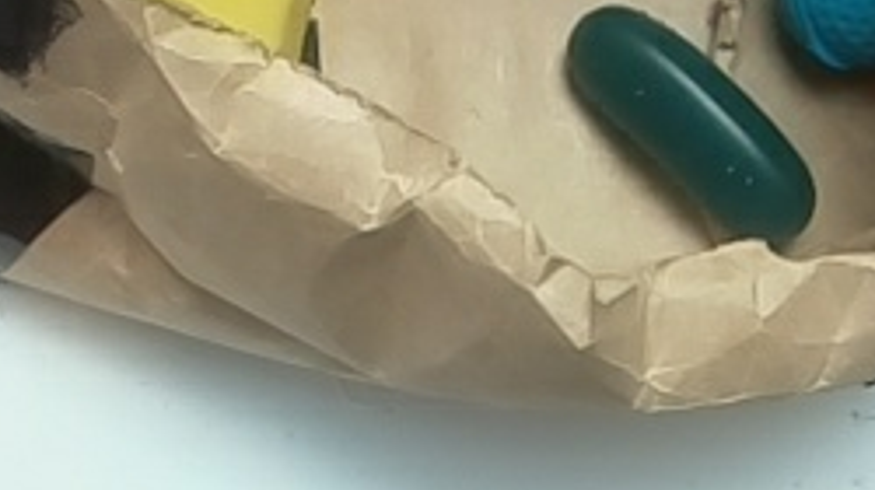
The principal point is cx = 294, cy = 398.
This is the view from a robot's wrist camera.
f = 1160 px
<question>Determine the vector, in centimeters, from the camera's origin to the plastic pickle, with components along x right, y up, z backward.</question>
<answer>[9.2, 6.3, -26.5]</answer>
